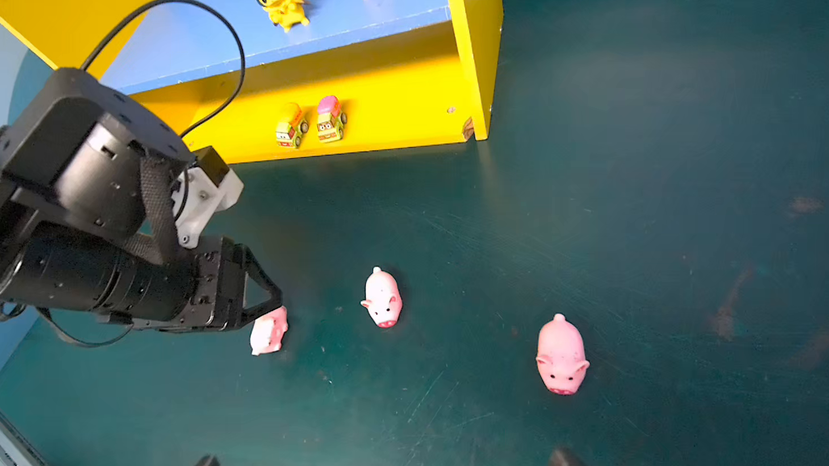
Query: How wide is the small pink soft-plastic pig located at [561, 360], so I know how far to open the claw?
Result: 34 mm.
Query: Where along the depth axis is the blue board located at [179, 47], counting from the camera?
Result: 480 mm.
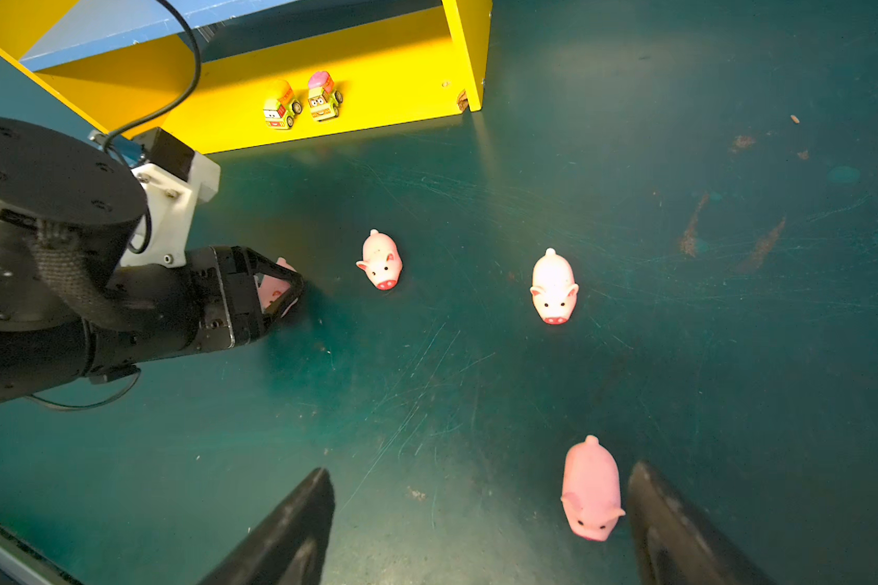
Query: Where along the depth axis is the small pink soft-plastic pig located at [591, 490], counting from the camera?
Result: 198 mm.
